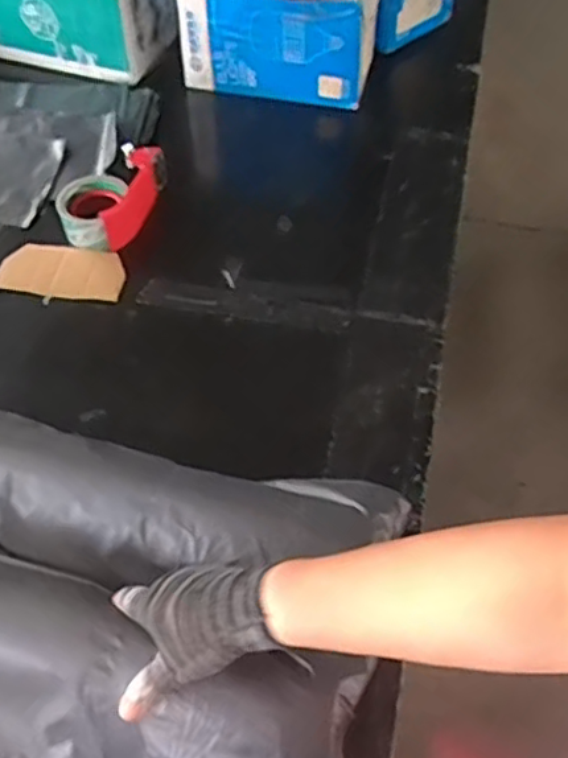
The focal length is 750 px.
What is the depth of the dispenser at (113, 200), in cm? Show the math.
Opposite edges: (65, 237), (166, 169)
True size: about 15.9 cm
Size in the image = sqrt((166 - 65)^2 + (237 - 169)^2) = 122 px
Depth = focal length * true size / size in the image = 750 * 15.9 / 122 = 97.7 cm
